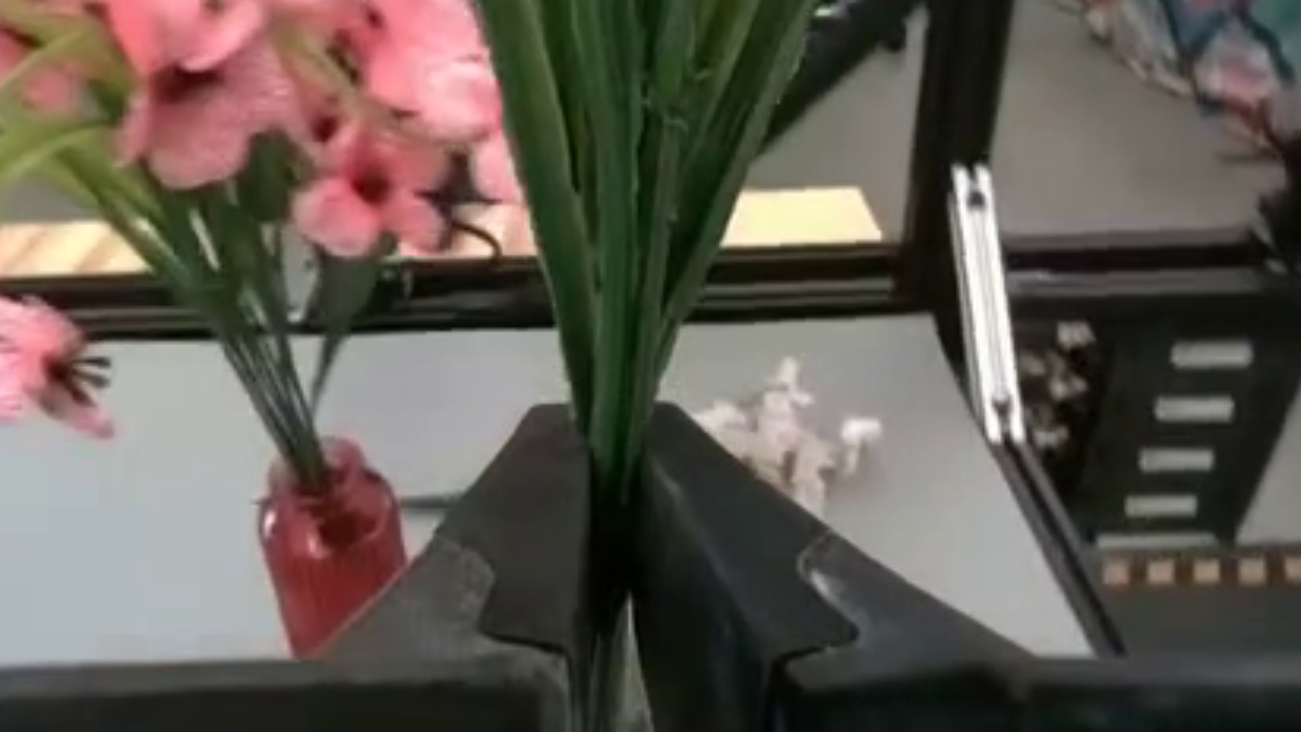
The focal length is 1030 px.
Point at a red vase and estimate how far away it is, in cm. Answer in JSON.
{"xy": [329, 531], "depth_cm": 36.9}
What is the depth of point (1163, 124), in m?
2.80
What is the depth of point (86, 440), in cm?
59.6
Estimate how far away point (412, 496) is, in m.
0.54
